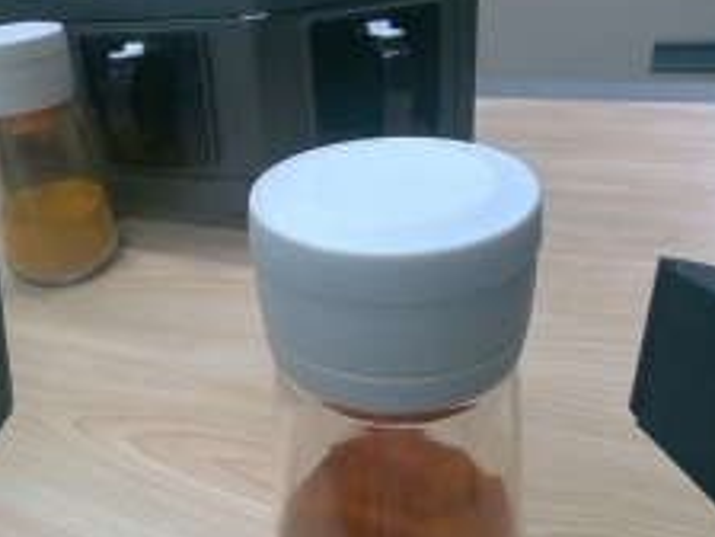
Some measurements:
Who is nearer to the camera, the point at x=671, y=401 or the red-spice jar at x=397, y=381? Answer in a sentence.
In the comparison between the point at x=671, y=401 and the red-spice jar at x=397, y=381, the closer to the camera is the point at x=671, y=401.
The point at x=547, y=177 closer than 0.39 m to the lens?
no
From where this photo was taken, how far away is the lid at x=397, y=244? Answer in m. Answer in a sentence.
From the viewpoint of this photo, the lid at x=397, y=244 is 0.123 m away.
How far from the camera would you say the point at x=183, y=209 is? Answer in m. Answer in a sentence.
Looking through the camera, the point at x=183, y=209 is about 0.461 m away.
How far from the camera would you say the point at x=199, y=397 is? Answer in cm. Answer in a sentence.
The camera is separated from the point at x=199, y=397 by 30.8 cm.
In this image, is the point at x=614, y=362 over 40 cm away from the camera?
no
